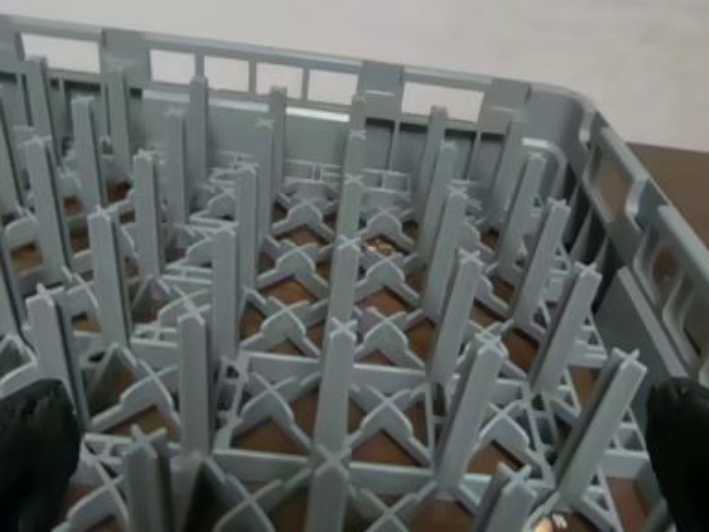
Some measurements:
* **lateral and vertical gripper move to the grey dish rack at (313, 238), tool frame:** left by 2.8 cm and down by 12.6 cm
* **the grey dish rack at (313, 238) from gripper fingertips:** 30.7 cm
